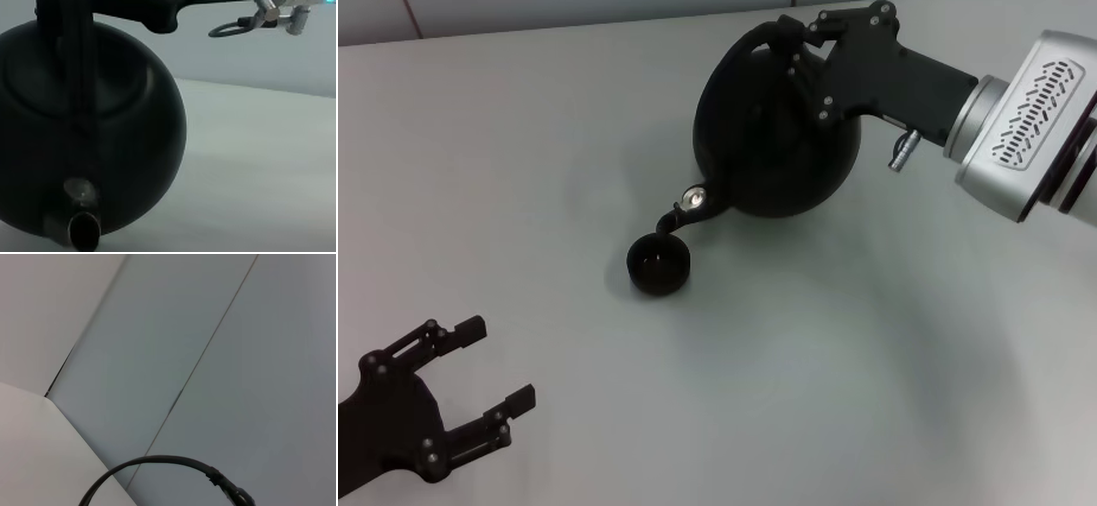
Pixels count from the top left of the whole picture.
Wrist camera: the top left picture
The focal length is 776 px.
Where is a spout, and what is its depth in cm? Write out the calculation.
Location: (78, 227)
Endpoints: (72, 212), (72, 247)
Size in pixels = 247 - 212 = 35 px
Actual size ≈ 1.5 cm
Depth = focal length * actual size / size in pixels = 776 * 1.5 / 35 = 33.3 cm
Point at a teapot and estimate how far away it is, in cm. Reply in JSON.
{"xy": [65, 127], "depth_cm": 36.1}
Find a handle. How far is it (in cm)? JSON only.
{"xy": [65, 0], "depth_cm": 36.2}
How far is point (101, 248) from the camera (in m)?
0.47
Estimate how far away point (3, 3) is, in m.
0.83
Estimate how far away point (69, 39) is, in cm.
36.1
